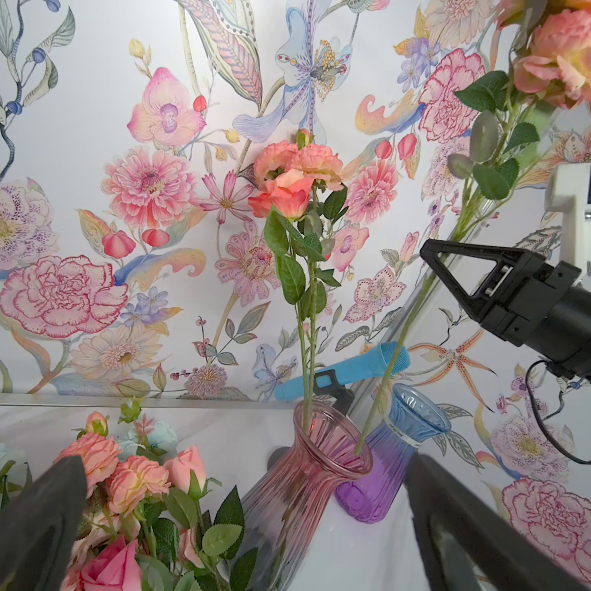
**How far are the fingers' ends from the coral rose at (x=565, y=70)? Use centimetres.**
35.8 cm.

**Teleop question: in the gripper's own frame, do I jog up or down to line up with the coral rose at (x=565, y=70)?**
Up.

